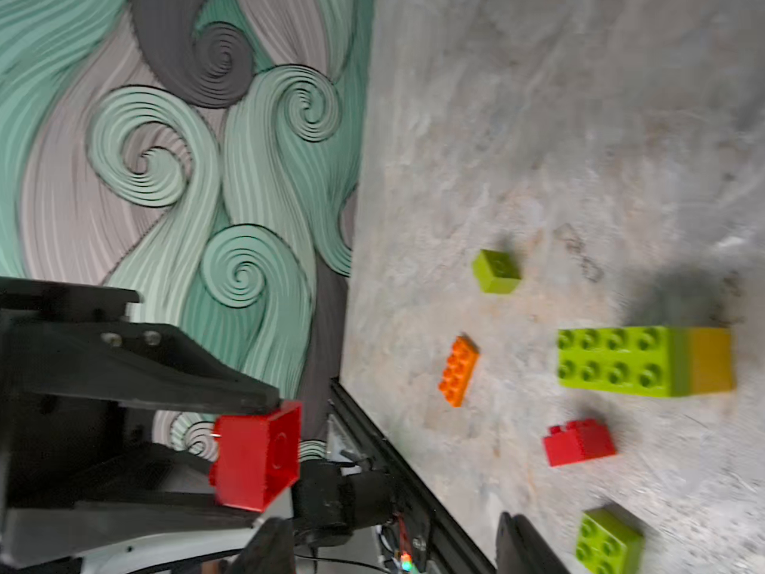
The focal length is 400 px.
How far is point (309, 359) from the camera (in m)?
0.799
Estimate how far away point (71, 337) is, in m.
0.149
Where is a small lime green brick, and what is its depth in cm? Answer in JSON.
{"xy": [496, 272], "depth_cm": 33.3}
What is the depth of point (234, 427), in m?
0.154
